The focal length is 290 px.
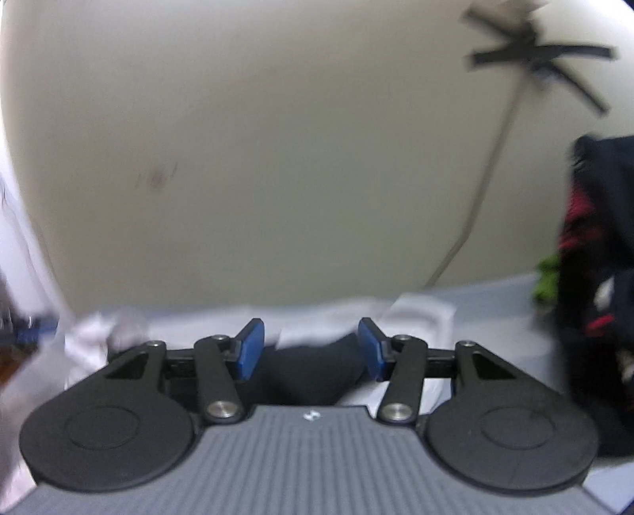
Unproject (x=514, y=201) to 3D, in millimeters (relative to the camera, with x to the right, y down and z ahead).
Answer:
(359, -114, 462)

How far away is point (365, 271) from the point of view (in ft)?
1.785

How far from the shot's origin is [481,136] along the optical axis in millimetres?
431

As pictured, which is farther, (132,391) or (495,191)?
(495,191)

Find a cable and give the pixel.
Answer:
(487, 178)

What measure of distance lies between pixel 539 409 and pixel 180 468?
0.077 meters

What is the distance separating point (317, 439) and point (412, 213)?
49.4 centimetres

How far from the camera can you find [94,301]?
0.589m

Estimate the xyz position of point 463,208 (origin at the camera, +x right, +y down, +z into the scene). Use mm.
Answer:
(258, -97, 492)

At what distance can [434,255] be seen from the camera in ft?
1.748

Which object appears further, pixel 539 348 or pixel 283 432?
pixel 539 348

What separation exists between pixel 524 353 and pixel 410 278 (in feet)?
0.932

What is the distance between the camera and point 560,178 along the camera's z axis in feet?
1.349

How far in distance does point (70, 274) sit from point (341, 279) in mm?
695

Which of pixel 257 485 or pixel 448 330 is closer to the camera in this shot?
pixel 257 485

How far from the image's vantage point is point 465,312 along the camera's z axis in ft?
1.376

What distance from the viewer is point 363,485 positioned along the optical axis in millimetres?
38

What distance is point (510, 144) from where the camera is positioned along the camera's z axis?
418mm
